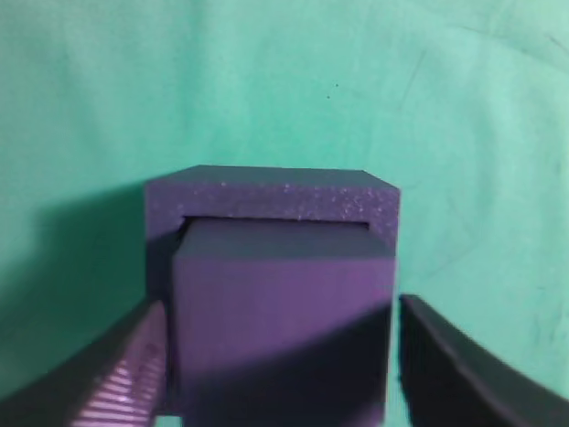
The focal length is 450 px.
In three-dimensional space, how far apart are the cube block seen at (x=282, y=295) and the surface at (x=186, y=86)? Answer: I'd say 14.1 cm.
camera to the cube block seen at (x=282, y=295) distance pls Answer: It's about 10.5 cm away.
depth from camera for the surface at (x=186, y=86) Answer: About 21.1 cm.
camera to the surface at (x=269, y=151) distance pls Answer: Maybe 21.7 cm.
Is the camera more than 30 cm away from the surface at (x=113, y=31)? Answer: No.
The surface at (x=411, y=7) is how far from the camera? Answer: That's 20.5 cm.
